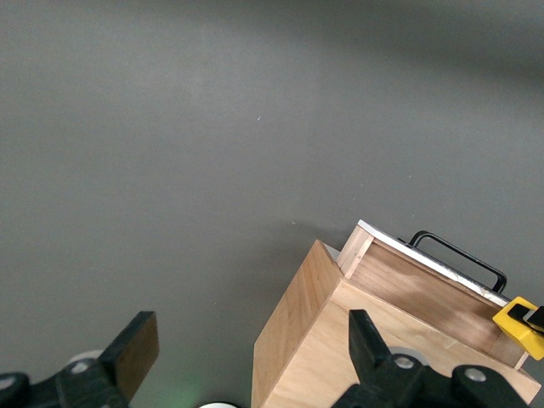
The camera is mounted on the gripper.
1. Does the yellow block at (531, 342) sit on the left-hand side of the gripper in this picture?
No.
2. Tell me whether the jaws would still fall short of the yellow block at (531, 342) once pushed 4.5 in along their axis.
Yes.
